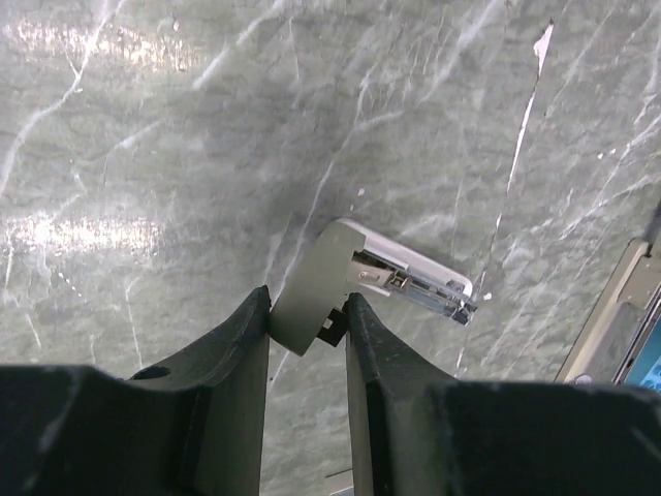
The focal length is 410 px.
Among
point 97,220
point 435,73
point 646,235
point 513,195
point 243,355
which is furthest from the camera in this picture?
point 646,235

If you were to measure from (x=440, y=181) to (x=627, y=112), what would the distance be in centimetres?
14.2

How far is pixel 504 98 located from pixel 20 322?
0.294 m

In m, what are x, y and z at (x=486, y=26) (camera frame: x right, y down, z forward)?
(0.087, -0.123, 0.220)

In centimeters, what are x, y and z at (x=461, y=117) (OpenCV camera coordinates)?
(7.7, -7.8, 23.4)

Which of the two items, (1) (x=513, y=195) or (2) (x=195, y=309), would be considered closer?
(2) (x=195, y=309)

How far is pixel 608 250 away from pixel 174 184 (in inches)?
12.26

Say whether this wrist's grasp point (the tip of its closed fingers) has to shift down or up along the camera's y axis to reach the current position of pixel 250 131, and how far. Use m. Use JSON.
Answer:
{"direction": "up", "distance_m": 0.078}

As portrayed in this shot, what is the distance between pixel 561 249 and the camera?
0.292 meters

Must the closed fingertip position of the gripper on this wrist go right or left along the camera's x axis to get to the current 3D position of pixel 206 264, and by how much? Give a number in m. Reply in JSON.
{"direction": "left", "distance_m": 0.062}

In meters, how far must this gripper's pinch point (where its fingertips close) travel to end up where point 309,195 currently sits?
0.090

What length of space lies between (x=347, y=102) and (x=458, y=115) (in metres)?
0.068

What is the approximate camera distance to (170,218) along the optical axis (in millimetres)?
208

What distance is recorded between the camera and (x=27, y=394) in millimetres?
33

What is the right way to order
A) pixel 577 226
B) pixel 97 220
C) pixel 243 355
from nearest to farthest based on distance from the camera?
pixel 243 355
pixel 97 220
pixel 577 226

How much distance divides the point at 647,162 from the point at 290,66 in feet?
0.864

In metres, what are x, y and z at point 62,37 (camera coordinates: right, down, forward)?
(-0.113, -0.091, 0.170)

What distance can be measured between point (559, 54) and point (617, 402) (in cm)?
26.7

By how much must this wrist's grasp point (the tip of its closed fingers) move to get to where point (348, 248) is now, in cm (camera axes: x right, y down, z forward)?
(1.2, -1.8, -2.1)

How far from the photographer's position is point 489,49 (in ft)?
0.737

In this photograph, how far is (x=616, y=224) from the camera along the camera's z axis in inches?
11.79

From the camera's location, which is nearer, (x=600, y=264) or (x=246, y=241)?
(x=246, y=241)

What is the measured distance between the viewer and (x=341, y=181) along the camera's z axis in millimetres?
227

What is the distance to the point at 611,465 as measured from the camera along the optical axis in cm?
3.0

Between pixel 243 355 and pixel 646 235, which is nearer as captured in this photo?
pixel 243 355

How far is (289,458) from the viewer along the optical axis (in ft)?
0.942

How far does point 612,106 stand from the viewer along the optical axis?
0.261m
